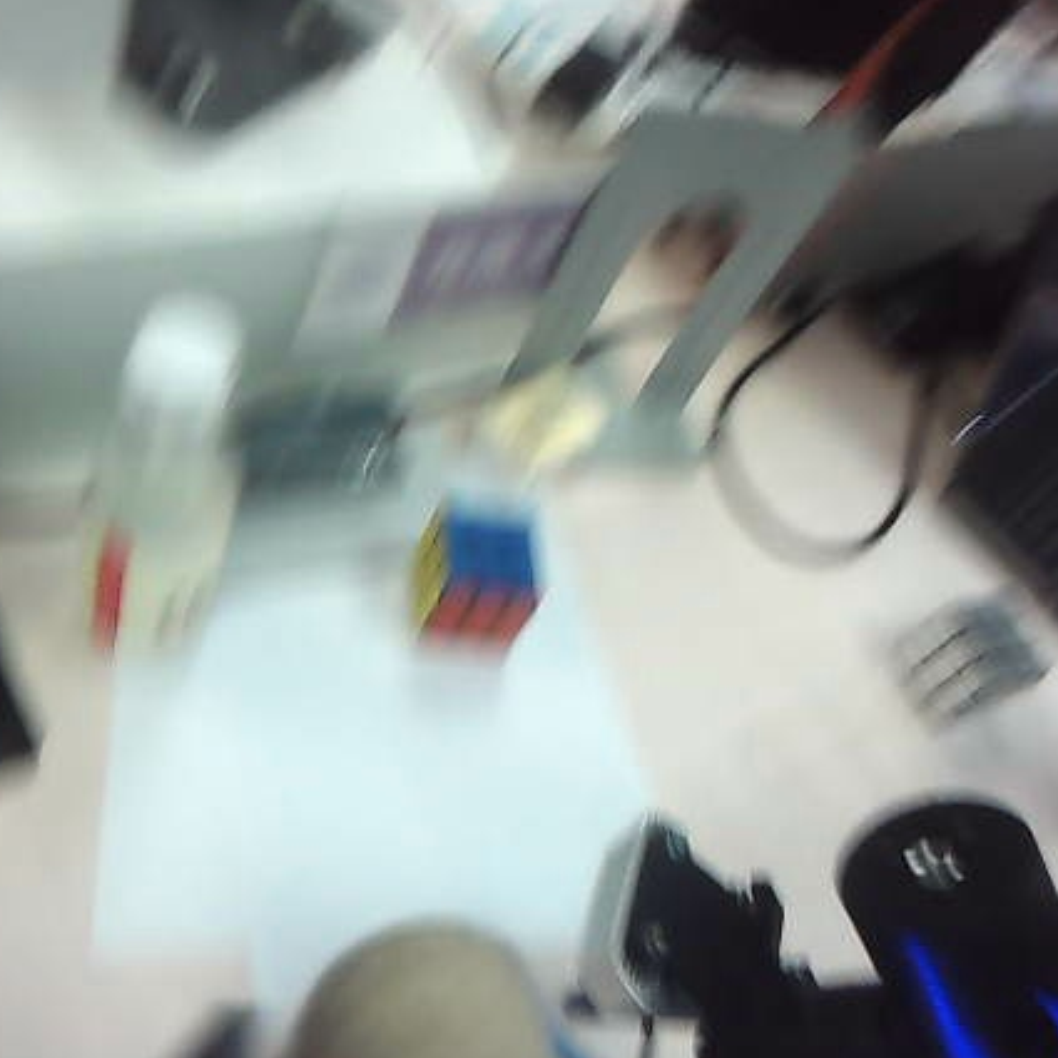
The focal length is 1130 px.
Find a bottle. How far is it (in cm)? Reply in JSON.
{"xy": [160, 499], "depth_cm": 47.9}
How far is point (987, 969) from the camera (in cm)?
33.8
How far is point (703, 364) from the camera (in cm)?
79.3
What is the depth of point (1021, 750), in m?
0.755
